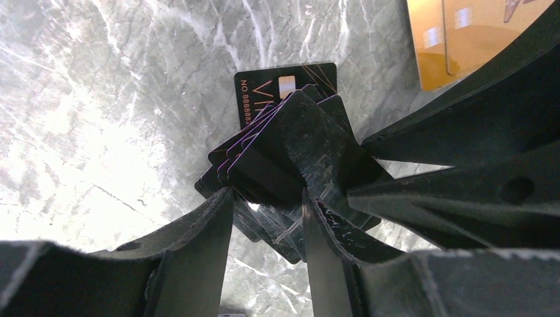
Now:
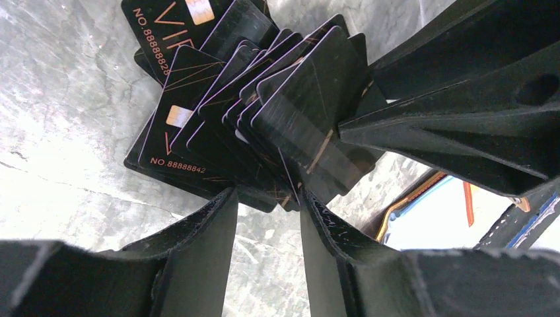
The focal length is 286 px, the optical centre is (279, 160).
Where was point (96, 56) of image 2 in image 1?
[206, 139]
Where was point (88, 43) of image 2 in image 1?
[204, 130]
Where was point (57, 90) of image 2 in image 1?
[176, 160]
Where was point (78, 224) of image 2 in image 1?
hidden
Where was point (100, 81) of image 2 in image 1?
[205, 156]
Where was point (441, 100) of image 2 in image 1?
moved
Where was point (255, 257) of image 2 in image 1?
[295, 307]
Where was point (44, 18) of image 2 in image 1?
[181, 115]
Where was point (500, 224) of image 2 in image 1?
out of view
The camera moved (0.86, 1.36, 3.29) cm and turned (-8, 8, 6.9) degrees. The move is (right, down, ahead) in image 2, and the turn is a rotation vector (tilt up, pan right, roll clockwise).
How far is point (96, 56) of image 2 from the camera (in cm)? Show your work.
In image 1: (206, 139)
Lens distortion: small
Without the rotation = (206, 139) rotated by (8, -8, -6.9) degrees = (155, 108)
Parallax in x = 155 - 96 = 59 px
Pixels from centre = 155 - 279 = -124 px
Depth = (focal length × move right - pixels from centre × move ahead) / parallax = (286 × 0.86 - (-124) × 3.29) / 59 = (245.96 - (-407.96)) / 59 = 653.92 / 59 = 11.1 cm
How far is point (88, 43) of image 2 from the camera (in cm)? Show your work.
In image 1: (204, 130)
Lens distortion: small
Without the rotation = (204, 130) rotated by (8, -8, -6.9) degrees = (151, 99)
Parallax in x = 151 - 88 = 63 px
Pixels from centre = 151 - 279 = -128 px
Depth = (focal length × move right - pixels from centre × move ahead) / parallax = (286 × 0.86 - (-128) × 3.29) / 63 = (245.96 - (-421.12)) / 63 = 667.08 / 63 = 10.6 cm
